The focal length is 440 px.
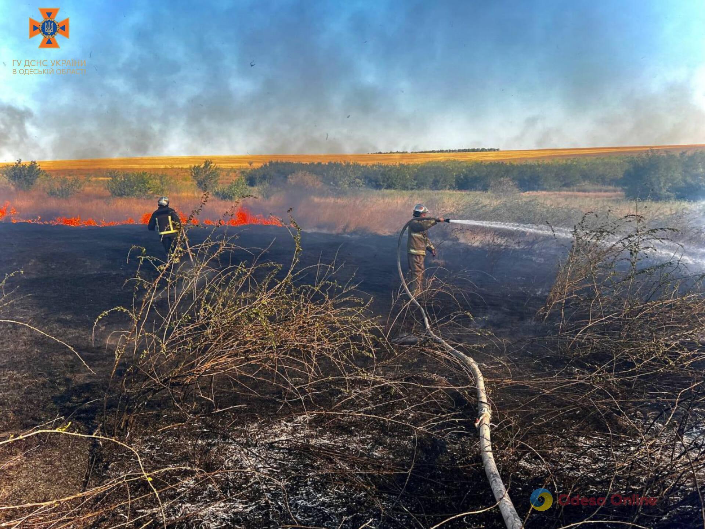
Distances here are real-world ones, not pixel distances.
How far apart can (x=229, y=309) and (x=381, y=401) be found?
182cm

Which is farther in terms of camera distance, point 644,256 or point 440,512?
point 644,256

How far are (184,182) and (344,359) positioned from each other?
29.6 m

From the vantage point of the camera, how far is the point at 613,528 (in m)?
2.84

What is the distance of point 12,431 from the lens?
12.1 feet

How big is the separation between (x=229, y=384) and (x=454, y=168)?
29.4 meters

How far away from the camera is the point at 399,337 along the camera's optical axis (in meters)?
6.27

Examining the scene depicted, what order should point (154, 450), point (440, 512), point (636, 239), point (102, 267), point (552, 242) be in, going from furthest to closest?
1. point (552, 242)
2. point (102, 267)
3. point (636, 239)
4. point (154, 450)
5. point (440, 512)

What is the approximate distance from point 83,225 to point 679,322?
17.6 m

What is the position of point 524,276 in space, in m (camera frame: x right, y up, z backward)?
(4.04, -0.27, -10.23)

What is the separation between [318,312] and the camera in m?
5.56

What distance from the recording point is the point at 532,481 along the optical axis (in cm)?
327

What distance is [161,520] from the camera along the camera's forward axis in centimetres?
285

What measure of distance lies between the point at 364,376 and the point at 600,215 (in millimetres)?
15414

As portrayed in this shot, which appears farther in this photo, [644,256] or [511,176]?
[511,176]

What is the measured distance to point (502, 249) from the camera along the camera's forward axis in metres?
11.5

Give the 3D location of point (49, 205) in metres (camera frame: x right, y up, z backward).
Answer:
(-13.89, 2.70, -19.92)

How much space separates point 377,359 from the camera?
5.60m

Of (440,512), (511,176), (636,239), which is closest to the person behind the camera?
(440,512)

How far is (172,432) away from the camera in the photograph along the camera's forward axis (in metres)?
3.80

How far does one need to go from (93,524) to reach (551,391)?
4.19 m

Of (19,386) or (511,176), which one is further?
(511,176)

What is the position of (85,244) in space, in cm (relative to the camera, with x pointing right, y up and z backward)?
(-736, 55, -1199)
